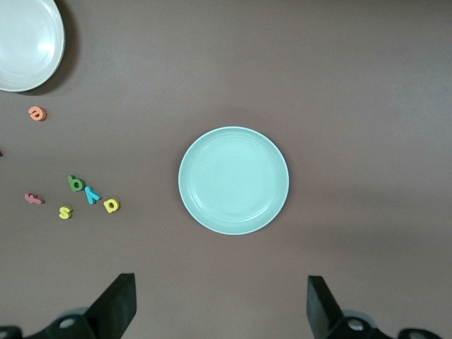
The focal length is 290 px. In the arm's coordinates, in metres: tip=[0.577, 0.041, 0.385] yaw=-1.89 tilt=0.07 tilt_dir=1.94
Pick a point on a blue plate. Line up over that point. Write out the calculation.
Blue plate: at (234, 172)
Spot straight below the gripper: (247, 174)
Offset right in the image ≈ -0.024 m
Offset up in the image ≈ 0.003 m
Image right, in the arm's axes = (cos(yaw), sin(yaw)) = (cos(-1.89), sin(-1.89)) = (-0.314, -0.949)
Image up, in the arm's axes = (-sin(yaw), cos(yaw)) = (0.949, -0.314)
Move = offset right × image right + offset up × image up = -0.024 × (-0.314, -0.949) + 0.003 × (0.949, -0.314) = (0.010, 0.022) m
Target = tip + move = (0.577, 0.041) + (0.010, 0.022) = (0.587, 0.063) m
Distance to move = √(0.010² + 0.022²) = 0.024 m
Already lined up (within 0.02 m)? 0.024 ≥ 0.02, so no
